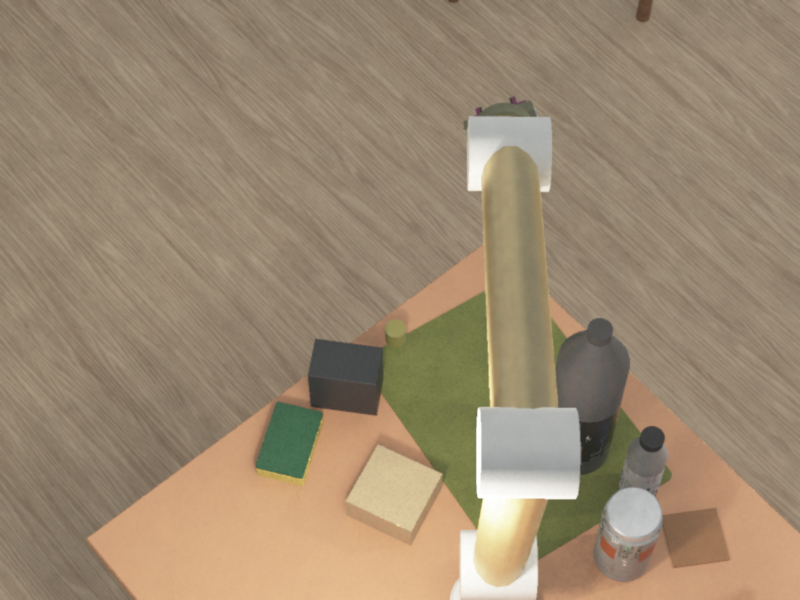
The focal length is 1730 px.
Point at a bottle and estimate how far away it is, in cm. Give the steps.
Pixel: (645, 461)
Opposite edges: (626, 455), (664, 465)
Size in the image = √((664 − 626)² + (465 − 455)²) = 39 px
Actual size ≈ 4.9 cm
Depth = focal length × actual size / size in the image = 1730 × 4.9 / 39 = 217.4 cm
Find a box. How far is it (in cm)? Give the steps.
Pixel: (394, 494)
Opposite edges: (377, 529), (410, 459)
Size in the image = √((410 − 377)² + (529 − 459)²) = 77 px
Actual size ≈ 10.0 cm
Depth = focal length × actual size / size in the image = 1730 × 10.0 / 77 = 224.7 cm
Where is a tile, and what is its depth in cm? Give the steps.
Pixel: (695, 537)
Opposite edges: (667, 541), (722, 533)
Size in the image = √((722 − 667)² + (541 − 533)²) = 56 px
Actual size ≈ 7.2 cm
Depth = focal length × actual size / size in the image = 1730 × 7.2 / 56 = 222.4 cm
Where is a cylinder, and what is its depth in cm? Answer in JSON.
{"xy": [395, 333], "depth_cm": 233.8}
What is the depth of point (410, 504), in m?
2.191
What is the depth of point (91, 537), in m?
2.218
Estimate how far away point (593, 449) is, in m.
2.199
